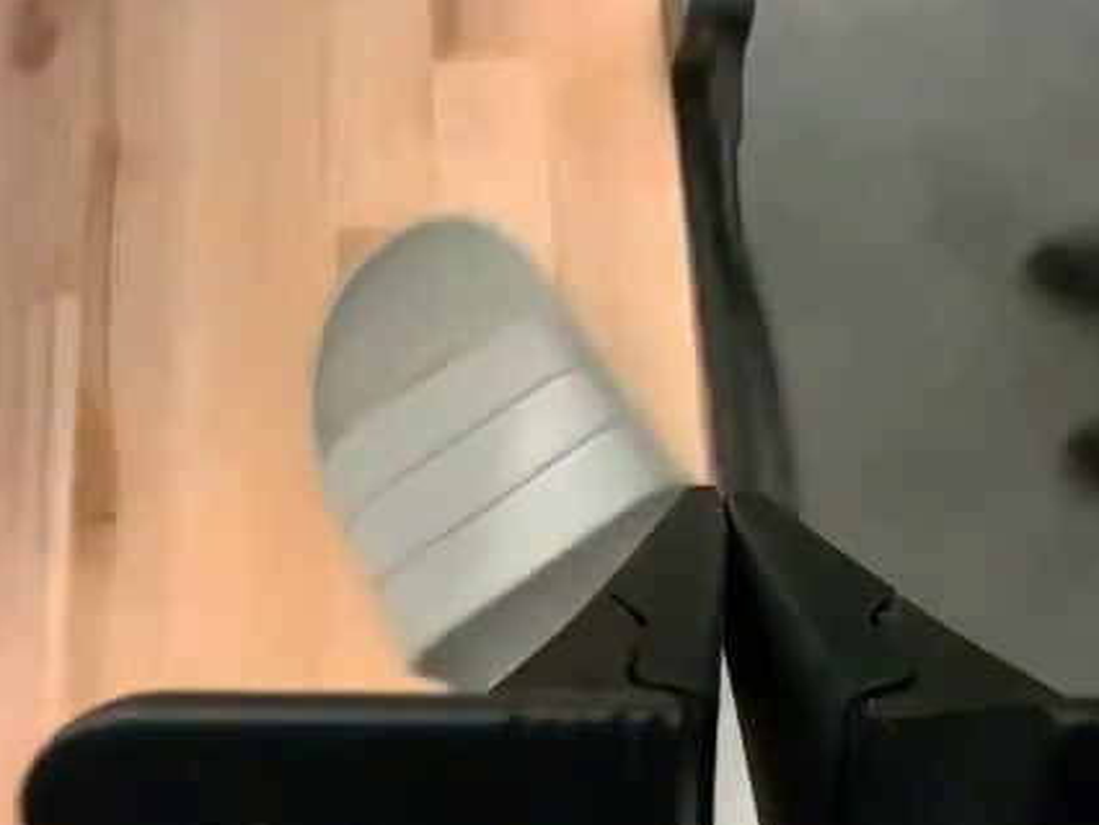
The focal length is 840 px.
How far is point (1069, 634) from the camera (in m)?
1.12
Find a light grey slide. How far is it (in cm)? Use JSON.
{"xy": [502, 482], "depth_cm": 26.1}
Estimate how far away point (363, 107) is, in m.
0.33
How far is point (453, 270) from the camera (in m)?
0.30
